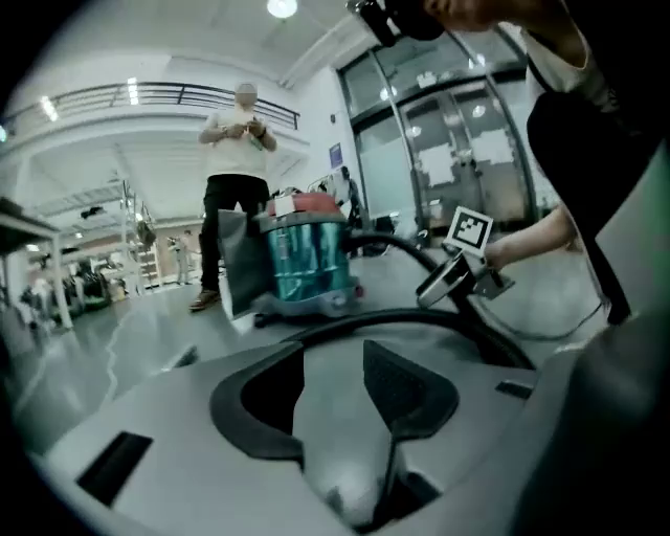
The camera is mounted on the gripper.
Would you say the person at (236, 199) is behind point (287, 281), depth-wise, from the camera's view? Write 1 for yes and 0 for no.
1
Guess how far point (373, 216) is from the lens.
approximately 286 centimetres
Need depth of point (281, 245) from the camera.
approximately 44 centimetres
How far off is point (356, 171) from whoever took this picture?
approximately 267 centimetres
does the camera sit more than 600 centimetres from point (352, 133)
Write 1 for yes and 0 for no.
0
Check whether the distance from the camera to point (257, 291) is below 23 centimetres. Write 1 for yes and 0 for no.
0
